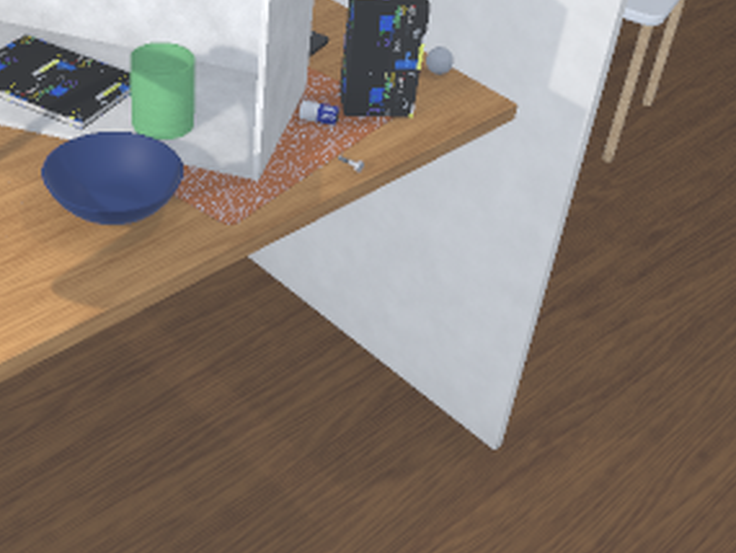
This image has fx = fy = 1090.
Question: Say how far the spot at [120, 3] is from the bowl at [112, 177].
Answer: 32cm

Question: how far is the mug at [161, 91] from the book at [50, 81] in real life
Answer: 20cm

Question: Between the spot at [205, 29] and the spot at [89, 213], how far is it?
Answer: 42cm

